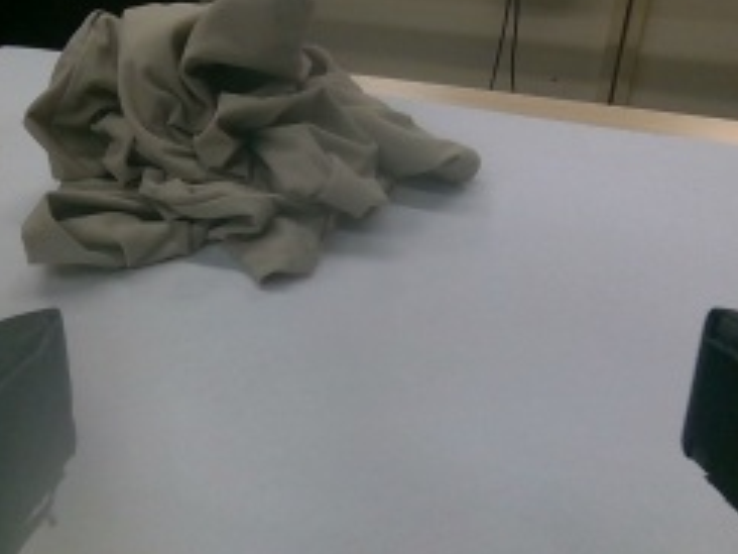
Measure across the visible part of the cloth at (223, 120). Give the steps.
Physical size ≈ 13.0 cm
Endpoints: (185, 5), (275, 275)
Size in the image = √((275 - 185)² + (275 - 5)²) = 285 px
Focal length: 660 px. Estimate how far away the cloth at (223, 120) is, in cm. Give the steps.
Depth = focal length · physical size / size in the image = 660 · 13.0 / 285 = 30.1 cm
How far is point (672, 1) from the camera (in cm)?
130.1
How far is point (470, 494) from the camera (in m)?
0.186
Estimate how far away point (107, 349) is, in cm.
24.7
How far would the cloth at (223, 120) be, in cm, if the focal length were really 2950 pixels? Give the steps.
Depth = focal length · physical size / size in the image = 2950 · 13.0 / 285 = 134.6 cm
